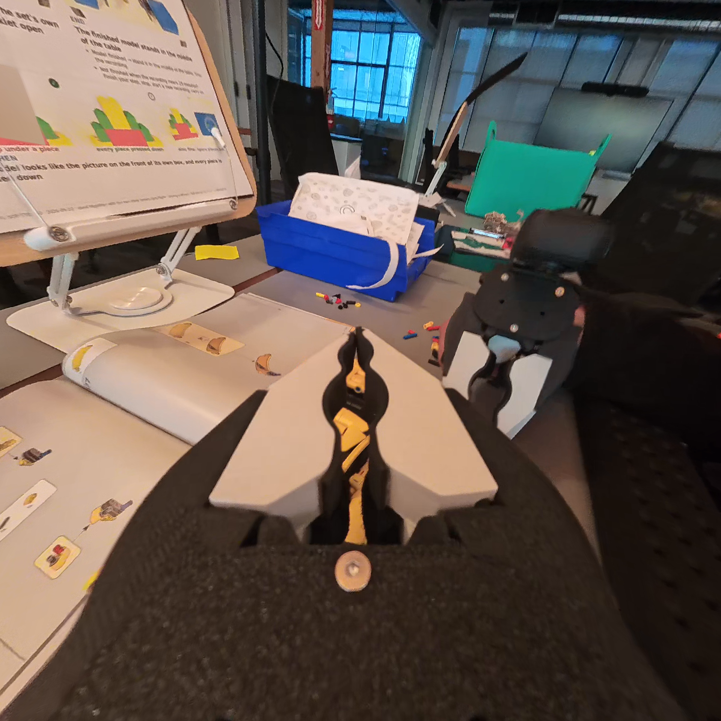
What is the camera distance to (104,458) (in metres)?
0.223

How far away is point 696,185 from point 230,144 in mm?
1293

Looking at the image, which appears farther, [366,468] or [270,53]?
[270,53]

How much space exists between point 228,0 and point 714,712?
5.903m

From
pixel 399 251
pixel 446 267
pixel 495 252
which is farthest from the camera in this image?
pixel 495 252

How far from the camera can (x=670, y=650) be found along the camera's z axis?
172mm

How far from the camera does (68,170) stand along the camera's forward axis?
261mm

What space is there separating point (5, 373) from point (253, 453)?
0.392m

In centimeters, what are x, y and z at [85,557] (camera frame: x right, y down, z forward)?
(-16.4, 11.8, 18.1)

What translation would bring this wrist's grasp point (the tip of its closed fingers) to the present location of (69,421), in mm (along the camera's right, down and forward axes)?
(-233, 64, 89)

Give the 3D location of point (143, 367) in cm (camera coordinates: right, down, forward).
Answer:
(-19.9, 0.6, 27.8)

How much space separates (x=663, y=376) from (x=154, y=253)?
261.2 cm

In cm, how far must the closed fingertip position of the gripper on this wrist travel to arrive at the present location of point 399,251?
34.9

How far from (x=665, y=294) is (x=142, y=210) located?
126.6 centimetres

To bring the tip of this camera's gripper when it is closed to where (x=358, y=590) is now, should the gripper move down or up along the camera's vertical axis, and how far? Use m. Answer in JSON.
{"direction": "down", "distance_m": 0.051}

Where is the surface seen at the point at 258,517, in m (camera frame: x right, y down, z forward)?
(-0.021, 0.032, 0.062)

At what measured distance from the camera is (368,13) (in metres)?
4.766

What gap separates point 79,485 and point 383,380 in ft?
0.790

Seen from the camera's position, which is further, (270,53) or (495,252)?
(270,53)

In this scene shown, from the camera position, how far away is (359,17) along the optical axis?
4895mm

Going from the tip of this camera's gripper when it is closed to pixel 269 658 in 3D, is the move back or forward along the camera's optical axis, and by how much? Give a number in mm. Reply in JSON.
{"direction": "back", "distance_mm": 112}

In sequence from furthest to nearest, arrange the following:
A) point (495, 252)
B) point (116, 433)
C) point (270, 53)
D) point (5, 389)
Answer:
1. point (270, 53)
2. point (495, 252)
3. point (5, 389)
4. point (116, 433)

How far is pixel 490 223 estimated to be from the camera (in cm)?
112.6

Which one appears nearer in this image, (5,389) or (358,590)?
(358,590)

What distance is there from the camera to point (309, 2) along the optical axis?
454.2 centimetres

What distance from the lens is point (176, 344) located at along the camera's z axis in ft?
1.079

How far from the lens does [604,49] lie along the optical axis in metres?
4.745
